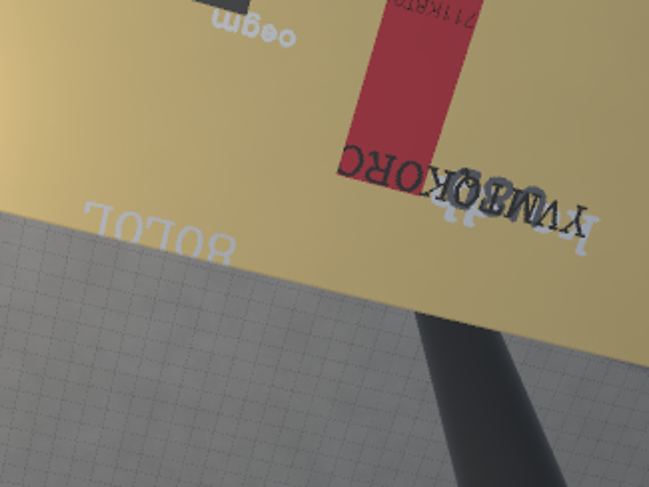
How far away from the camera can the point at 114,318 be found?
1239mm

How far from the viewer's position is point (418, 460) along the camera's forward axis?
1.331 metres

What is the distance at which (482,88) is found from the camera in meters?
0.459

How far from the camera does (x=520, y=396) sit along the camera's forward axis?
84.6 centimetres

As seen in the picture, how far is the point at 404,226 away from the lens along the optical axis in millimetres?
486

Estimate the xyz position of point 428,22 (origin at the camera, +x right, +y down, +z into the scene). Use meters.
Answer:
(0.052, -0.110, 0.446)

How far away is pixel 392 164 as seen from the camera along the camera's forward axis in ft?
1.553

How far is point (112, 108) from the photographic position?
46.0 cm

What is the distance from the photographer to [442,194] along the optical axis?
480mm

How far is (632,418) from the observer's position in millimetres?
1312
